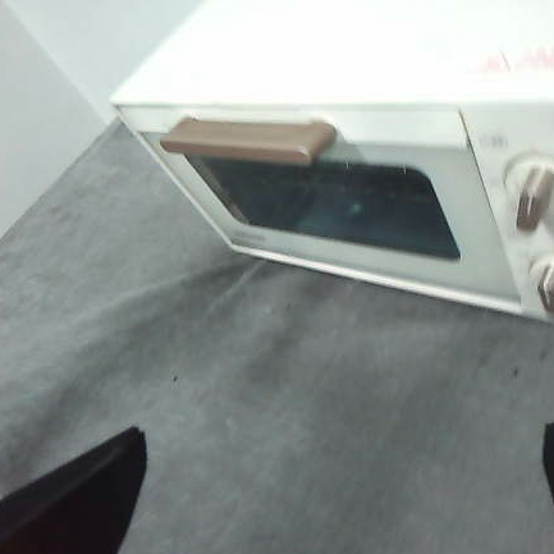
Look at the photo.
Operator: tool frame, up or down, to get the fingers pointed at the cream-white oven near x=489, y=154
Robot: up
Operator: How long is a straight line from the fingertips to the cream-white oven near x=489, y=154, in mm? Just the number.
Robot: 197
